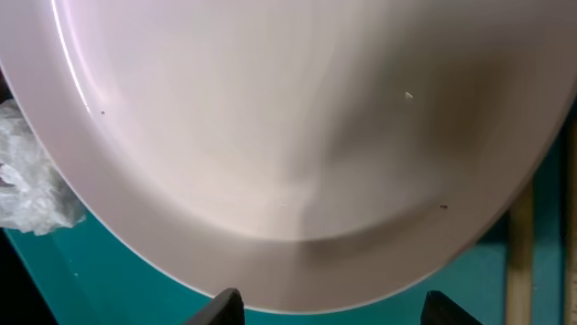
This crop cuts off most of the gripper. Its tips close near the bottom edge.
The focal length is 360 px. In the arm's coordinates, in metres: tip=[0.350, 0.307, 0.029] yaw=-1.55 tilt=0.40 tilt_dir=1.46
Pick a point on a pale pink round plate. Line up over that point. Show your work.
Pale pink round plate: at (296, 127)
Spot straight below the gripper: (350, 276)
Gap right in the image ≈ -0.024 m
Gap up in the image ≈ 0.040 m
Image right, in the arm's axes = (cos(yaw), sin(yaw)) = (cos(-1.55), sin(-1.55)) = (0.021, -1.000)
Image up, in the arm's axes = (-sin(yaw), cos(yaw)) = (1.000, 0.021)
Move = gap right × image right + gap up × image up = -0.024 × (0.021, -1.000) + 0.040 × (1.000, 0.021) = (0.039, 0.025) m
Goal = tip + move = (0.350, 0.307) + (0.039, 0.025) = (0.389, 0.332) m
Length of the move = √(0.039² + 0.025²) = 0.046 m
Lined up already (within 0.02 m)? 0.046 ≥ 0.02, so no
